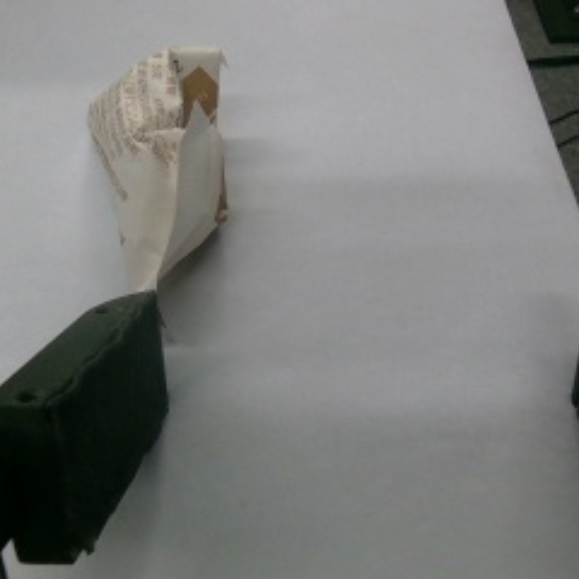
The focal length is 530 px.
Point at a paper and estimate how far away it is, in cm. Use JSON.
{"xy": [155, 138], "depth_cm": 9.7}
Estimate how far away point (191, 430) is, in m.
0.098
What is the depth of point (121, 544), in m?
0.089
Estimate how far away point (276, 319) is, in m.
0.110
